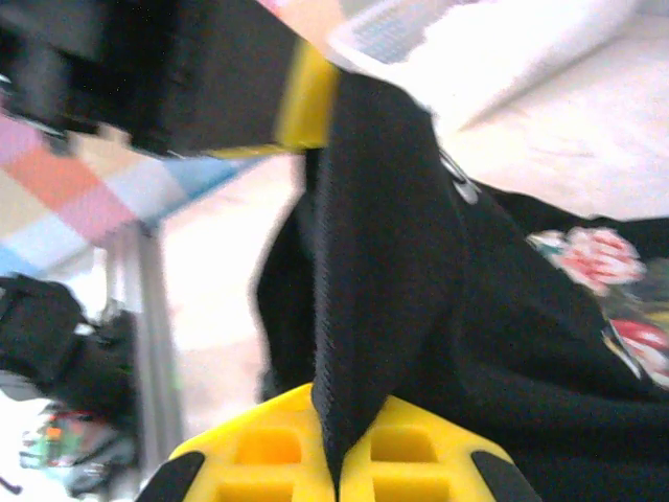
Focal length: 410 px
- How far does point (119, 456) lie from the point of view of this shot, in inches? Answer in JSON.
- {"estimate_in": 14.3}
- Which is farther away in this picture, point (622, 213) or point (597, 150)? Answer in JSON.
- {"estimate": "point (597, 150)"}
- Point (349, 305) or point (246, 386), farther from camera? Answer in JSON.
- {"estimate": "point (246, 386)"}
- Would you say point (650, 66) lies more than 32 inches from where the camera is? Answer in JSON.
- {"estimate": false}
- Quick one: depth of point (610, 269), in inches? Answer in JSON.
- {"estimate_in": 11.5}
